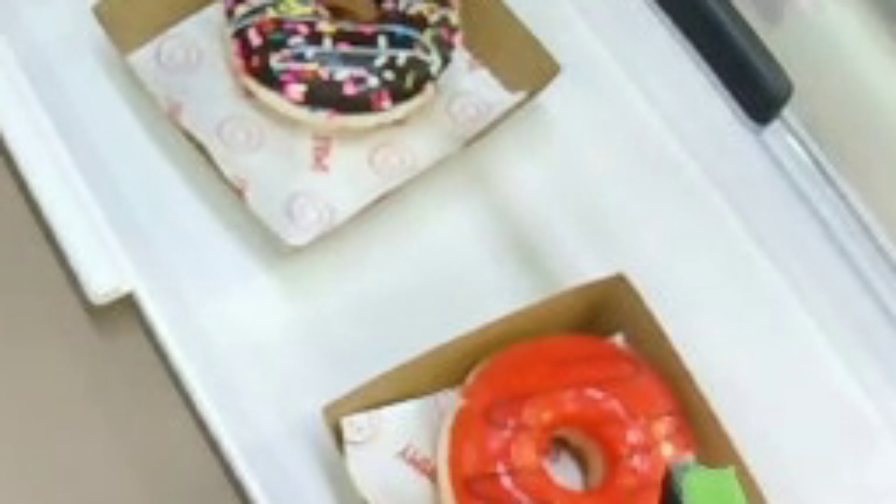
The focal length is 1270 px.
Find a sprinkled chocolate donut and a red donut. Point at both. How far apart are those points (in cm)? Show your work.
Sprinkled chocolate donut: pixel (337, 5), depth ≈ 49.4 cm
Red donut: pixel (547, 400), depth ≈ 41.9 cm
Gap in the image plane ≈ 15.7 cm
Depth gap = 49.4 - 41.9 = 7.5 cm
Straight-line distance = √(gap in the image plane² + depth gap²) = √(15.7² + 7.5²) = 17.4 cm
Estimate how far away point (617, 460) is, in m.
0.41
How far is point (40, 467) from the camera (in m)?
0.43
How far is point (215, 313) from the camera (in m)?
0.46
